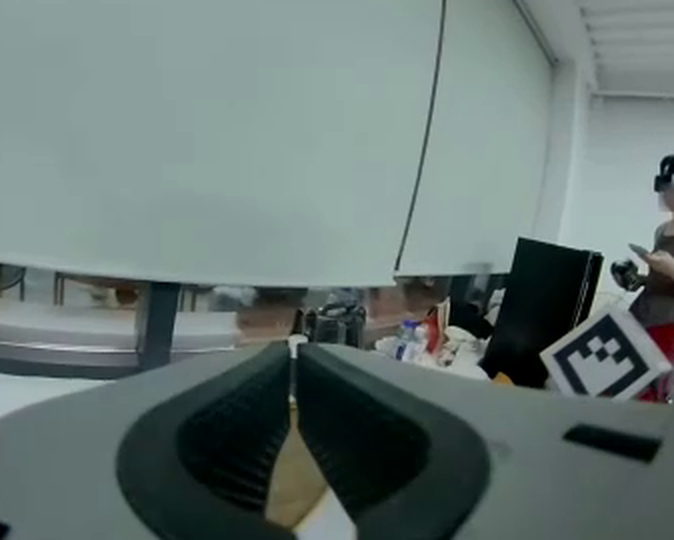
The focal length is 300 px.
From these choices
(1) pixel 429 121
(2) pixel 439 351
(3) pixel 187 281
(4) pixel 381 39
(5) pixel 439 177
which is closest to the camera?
(3) pixel 187 281

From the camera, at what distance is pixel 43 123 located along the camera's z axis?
0.379m

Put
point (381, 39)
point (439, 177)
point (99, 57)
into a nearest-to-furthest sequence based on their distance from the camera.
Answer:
point (99, 57), point (381, 39), point (439, 177)

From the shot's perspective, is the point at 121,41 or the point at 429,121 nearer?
the point at 121,41

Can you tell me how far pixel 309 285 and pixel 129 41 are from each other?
82.1cm

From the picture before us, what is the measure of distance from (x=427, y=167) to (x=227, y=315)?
1.036m

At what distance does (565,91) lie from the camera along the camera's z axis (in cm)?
210.1

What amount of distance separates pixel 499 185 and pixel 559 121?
1.338 meters

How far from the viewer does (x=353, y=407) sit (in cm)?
9.1

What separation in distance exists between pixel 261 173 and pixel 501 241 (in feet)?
5.734

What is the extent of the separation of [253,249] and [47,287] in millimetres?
853

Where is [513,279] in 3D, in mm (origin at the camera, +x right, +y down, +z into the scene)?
(908, 75, 1514)

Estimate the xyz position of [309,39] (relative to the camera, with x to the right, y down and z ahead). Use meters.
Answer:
(-0.061, -0.635, 0.675)

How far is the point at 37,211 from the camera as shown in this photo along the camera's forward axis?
17.03 inches

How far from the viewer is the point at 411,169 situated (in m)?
1.102

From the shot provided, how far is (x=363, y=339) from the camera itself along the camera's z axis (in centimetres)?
106.6

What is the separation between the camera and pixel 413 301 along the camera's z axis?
1.906 meters

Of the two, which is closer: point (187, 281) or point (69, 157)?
point (69, 157)

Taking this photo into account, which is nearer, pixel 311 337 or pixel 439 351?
pixel 311 337

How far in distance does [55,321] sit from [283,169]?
92.2 cm

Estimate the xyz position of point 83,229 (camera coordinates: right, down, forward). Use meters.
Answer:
(-0.537, -0.062, 0.507)

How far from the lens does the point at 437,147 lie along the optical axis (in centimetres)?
117.8

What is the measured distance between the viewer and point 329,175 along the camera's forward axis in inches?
34.17
